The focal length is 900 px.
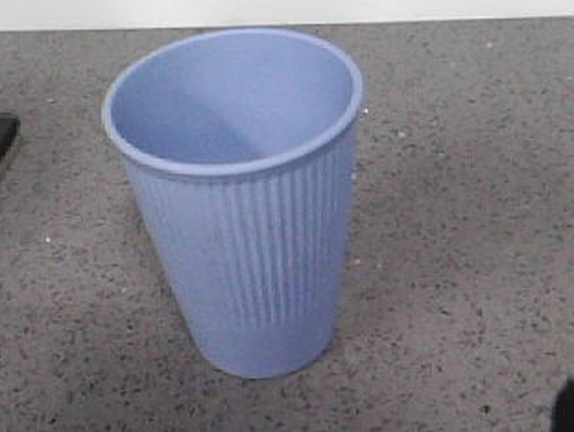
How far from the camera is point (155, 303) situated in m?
0.369

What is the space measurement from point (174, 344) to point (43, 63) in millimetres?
249

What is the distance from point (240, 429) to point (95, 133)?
0.692 ft

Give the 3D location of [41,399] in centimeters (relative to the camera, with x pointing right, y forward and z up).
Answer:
(-9.2, 33.5, -6.9)

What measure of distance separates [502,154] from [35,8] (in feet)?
0.999

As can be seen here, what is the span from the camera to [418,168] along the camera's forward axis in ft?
1.397

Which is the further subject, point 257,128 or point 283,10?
point 283,10

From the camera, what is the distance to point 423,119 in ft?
1.496

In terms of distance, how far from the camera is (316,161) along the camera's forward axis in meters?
0.262

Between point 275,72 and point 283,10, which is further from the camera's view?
point 283,10

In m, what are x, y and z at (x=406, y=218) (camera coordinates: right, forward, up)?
(0.053, 0.399, -0.001)

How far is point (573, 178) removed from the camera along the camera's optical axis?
1.353ft

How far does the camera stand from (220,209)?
0.262 metres

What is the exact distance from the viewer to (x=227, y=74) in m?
0.317

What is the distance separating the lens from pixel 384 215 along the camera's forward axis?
1.318 ft

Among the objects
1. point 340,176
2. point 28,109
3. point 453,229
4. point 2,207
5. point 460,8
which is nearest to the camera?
point 340,176

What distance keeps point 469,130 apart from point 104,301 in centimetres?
19.6

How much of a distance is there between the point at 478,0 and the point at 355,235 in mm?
206

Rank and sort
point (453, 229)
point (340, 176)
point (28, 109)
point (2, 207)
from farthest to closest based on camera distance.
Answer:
point (28, 109) → point (2, 207) → point (453, 229) → point (340, 176)

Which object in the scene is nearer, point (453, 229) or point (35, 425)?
point (35, 425)

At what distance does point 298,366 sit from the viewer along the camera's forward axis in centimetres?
33.3

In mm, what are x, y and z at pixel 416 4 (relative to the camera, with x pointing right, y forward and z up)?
(75, 533, 124)

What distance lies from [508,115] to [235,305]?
0.703 ft
